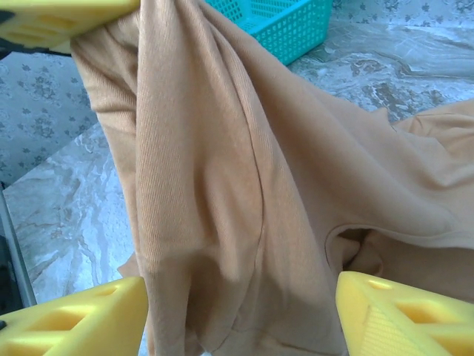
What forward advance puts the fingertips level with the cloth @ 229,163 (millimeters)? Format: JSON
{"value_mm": 19}
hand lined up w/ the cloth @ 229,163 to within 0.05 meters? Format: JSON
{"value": true}
